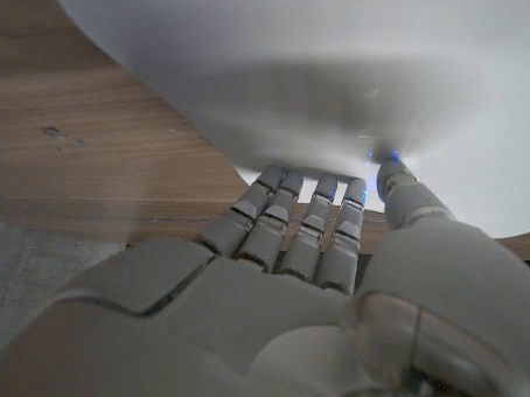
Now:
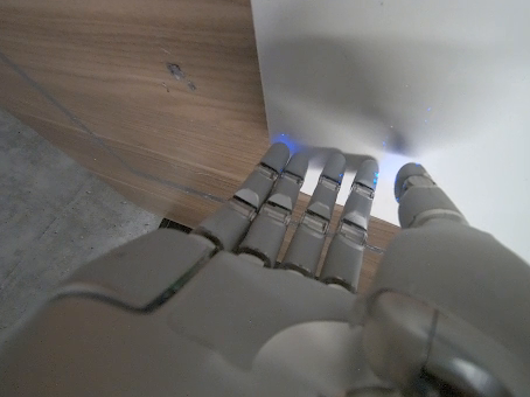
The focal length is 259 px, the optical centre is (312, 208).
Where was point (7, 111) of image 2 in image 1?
out of view
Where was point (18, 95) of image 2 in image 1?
out of view
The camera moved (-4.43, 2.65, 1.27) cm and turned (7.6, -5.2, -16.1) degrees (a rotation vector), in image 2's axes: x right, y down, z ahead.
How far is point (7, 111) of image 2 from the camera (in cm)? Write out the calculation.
Match in image 1: out of view, so can't triangulate
Depth ~ 45.3 cm
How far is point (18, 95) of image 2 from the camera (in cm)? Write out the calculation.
Match in image 1: out of view, so can't triangulate
Depth ~ 36.5 cm
